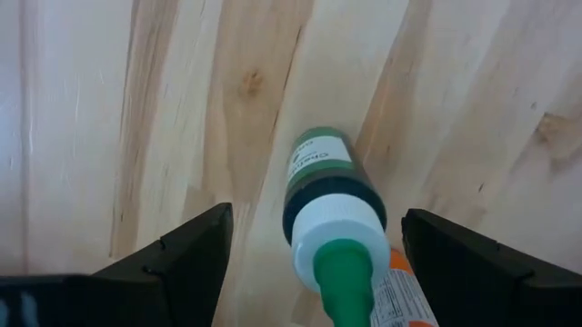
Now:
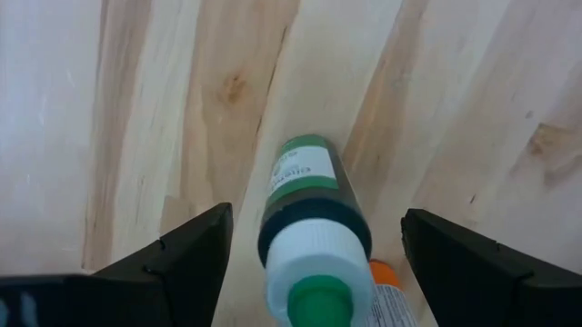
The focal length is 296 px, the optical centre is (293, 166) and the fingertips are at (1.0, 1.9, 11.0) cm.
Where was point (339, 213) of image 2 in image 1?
[354, 189]
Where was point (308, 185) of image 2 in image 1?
[326, 167]
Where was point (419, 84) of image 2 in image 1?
[427, 78]
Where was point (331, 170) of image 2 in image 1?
[346, 154]
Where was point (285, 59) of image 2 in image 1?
[301, 56]
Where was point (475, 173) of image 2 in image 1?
[482, 162]
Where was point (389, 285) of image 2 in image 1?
[401, 270]
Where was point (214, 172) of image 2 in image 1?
[234, 162]
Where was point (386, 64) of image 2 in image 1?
[393, 62]
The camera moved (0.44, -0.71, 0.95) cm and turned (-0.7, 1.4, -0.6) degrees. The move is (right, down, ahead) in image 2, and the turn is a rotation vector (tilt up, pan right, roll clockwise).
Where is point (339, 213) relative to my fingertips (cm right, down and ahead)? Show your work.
Match in image 1: (354, 189)
Lens distortion: small
With the camera's turn undone = (354, 189) rotated by (0.7, -1.4, 0.6) degrees = (346, 186)
Shift in y = 186 - 213 = -27 px
Pixels from centre = 186 - 166 = 20 px
Depth = (focal length * move down - pixels from centre * move ahead) / shift = (296 * (-0.71) - 20 * 0.95) / (-27) = (-210.16 - 19) / (-27) = -229.16 / (-27) = 8.5 cm
Right of the camera = (x - centre x) * depth / focal length = (339 - 293) * 8.5 / 296 = 1.3 cm
Down from the camera = (y - centre y) * depth / focal length = (213 - 166) * 8.5 / 296 = 1.3 cm
Offset = (right, down, depth) - fingertips = (1.3, 1.3, 8.5) - (1.0, 1.9, 11.0) = (0.3, -0.6, -2.5) cm
Between the fingers? maybe
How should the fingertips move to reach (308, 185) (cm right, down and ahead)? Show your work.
Match in image 1: (326, 167)
Lens distortion: small
With the camera's turn undone = (326, 167) rotated by (0.7, -1.4, 0.6) degrees = (319, 164)
Shift in y = 164 - 185 = -21 px
Pixels from centre = 164 - 166 = -2 px
Depth = (focal length * move down - pixels from centre * move ahead) / shift = (296 * (-0.71) - (-2) * 0.95) / (-21) = (-210.16 - (-1.9)) / (-21) = -208.26 / (-21) = 9.9 cm
Right of the camera = (x - centre x) * depth / focal length = (308 - 293) * 9.9 / 296 = 0.5 cm
Down from the camera = (y - centre y) * depth / focal length = (185 - 166) * 9.9 / 296 = 0.6 cm
Offset = (right, down, depth) - fingertips = (0.5, 0.6, 9.9) - (1.0, 1.9, 11.0) = (-0.5, -1.3, -1.1) cm
Between the fingers? maybe
